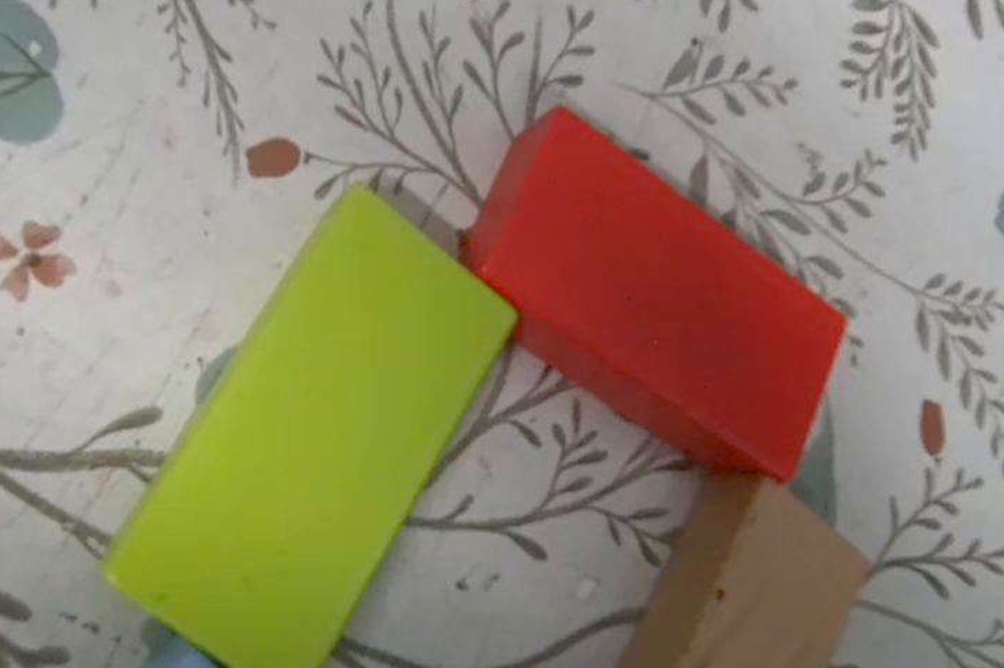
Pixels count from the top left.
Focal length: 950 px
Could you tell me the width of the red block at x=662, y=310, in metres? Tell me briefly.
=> The width across the red block at x=662, y=310 works out to 0.032 m.
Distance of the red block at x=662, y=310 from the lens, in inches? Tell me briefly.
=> The camera sees the red block at x=662, y=310 at a depth of 5.7 in.
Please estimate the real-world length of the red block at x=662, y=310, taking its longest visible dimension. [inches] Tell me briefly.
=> In real life, the red block at x=662, y=310 is about 2.5 in long.
